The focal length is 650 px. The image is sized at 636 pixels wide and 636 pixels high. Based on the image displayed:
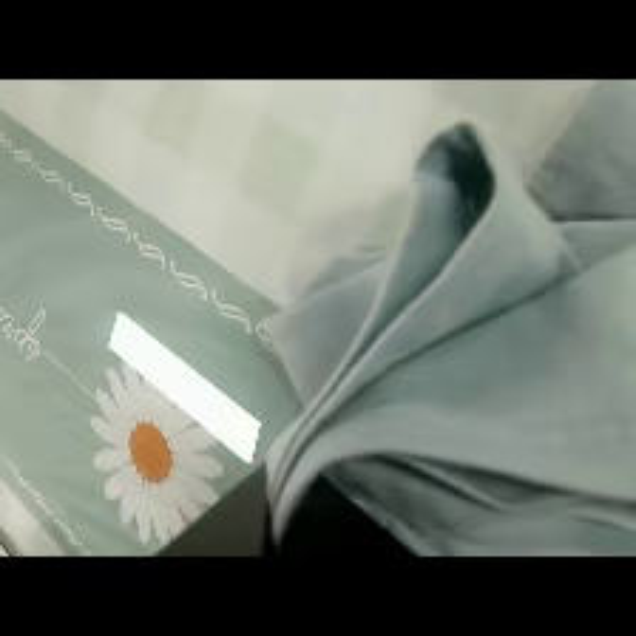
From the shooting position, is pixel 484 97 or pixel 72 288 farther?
pixel 72 288

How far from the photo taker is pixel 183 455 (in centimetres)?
40.5

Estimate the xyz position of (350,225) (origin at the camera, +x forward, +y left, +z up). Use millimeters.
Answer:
(302, -35, 59)

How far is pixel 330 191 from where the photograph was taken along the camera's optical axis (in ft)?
1.000

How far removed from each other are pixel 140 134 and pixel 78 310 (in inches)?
5.19

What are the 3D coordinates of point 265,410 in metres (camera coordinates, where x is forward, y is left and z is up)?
(0.355, 0.006, -0.031)

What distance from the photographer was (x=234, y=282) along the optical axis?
0.354m

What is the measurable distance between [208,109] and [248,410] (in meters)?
0.163

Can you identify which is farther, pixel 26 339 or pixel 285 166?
pixel 26 339

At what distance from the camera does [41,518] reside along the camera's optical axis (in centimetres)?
52.4

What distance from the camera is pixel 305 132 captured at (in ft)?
1.005

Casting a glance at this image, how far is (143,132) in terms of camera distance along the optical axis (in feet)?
1.243

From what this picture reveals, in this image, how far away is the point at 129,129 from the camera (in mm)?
386

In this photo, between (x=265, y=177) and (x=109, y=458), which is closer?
(x=265, y=177)

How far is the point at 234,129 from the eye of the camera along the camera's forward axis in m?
0.336

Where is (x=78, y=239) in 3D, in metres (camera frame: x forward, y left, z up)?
(0.434, 0.132, 0.076)

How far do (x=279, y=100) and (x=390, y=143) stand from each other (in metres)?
0.062

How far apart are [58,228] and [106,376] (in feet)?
0.350

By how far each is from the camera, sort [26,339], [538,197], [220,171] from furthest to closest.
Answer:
1. [26,339]
2. [220,171]
3. [538,197]

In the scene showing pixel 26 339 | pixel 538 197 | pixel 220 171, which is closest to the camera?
pixel 538 197

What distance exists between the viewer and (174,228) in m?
0.376

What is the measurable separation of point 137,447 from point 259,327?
14.1 centimetres

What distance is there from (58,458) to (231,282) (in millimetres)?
227
